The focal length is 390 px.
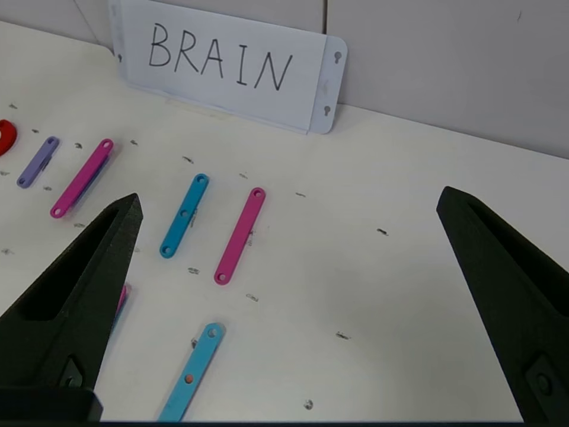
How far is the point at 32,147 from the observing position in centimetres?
54.6

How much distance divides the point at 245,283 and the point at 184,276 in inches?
2.88

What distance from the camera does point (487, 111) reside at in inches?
18.37

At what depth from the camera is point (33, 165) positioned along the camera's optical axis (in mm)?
522

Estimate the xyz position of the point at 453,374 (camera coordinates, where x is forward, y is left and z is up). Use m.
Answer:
(0.382, -0.164, -0.156)

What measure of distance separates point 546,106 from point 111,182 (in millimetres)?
529

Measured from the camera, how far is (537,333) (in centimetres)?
9.0

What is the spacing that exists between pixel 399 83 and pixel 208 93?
0.255 metres

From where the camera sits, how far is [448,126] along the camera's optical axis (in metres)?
0.505

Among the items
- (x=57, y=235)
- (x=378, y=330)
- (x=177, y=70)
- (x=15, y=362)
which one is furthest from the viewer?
(x=177, y=70)

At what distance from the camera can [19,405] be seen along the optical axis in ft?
0.218

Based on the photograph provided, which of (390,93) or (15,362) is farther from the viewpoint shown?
(390,93)

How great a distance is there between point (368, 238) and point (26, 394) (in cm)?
40.9

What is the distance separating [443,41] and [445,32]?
1.0 cm

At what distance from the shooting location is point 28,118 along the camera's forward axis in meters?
0.572

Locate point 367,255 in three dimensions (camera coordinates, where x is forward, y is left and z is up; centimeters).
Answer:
(44.1, -9.3, -4.7)

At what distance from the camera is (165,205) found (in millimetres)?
487

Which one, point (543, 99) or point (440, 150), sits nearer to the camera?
point (543, 99)

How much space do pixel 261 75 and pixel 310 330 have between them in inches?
12.62

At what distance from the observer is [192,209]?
0.474 m

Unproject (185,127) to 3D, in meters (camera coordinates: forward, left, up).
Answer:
(0.541, 0.141, 0.121)

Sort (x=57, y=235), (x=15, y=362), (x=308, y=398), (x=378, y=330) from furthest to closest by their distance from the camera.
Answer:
(x=57, y=235)
(x=378, y=330)
(x=308, y=398)
(x=15, y=362)
